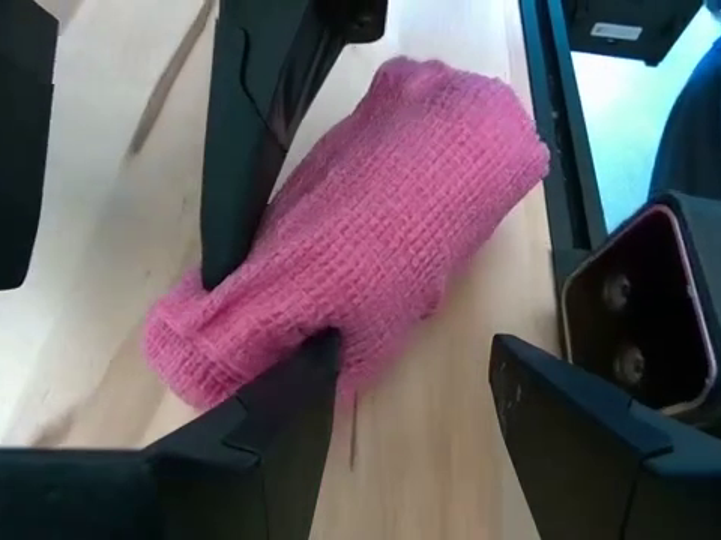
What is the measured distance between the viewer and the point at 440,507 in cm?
11.5

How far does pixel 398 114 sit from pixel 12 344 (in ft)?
0.388

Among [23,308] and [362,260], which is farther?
[23,308]

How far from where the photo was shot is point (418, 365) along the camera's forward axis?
132 mm

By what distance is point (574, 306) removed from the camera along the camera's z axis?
0.436ft

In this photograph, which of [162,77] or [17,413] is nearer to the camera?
[17,413]

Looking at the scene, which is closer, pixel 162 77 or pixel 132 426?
pixel 132 426

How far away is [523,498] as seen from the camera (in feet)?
0.384

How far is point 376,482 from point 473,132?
0.087 metres

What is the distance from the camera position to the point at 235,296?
10.1cm

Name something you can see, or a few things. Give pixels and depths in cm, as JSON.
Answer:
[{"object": "black frame rail", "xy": [553, 122], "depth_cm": 18.2}]

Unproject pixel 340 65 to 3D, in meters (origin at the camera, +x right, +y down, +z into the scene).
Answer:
(-0.008, -0.080, 0.190)

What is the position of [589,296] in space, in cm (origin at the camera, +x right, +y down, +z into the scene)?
(5.9, 0.7, 12.5)

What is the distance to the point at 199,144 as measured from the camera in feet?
0.547

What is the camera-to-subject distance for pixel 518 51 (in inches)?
7.91

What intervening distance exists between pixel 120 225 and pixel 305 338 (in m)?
0.083

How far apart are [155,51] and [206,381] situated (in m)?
0.147

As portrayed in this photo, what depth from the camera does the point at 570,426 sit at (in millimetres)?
70
